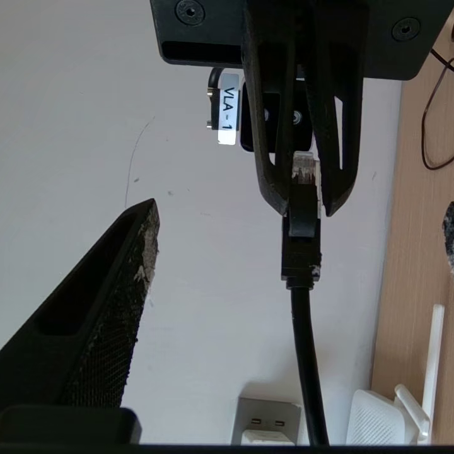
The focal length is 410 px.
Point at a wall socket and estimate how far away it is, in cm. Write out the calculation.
Position in the image: (261, 415)
Endpoints: (234, 420), (299, 427)
Size in the image = √((299 - 234)² + (427 - 420)²) = 65 px
Real size ≈ 8.6 cm
Depth = focal length · real size / size in the image = 410 · 8.6 / 65 = 54.2 cm
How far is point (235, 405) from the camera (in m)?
0.533
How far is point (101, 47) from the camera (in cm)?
57.9
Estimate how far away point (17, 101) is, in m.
0.545
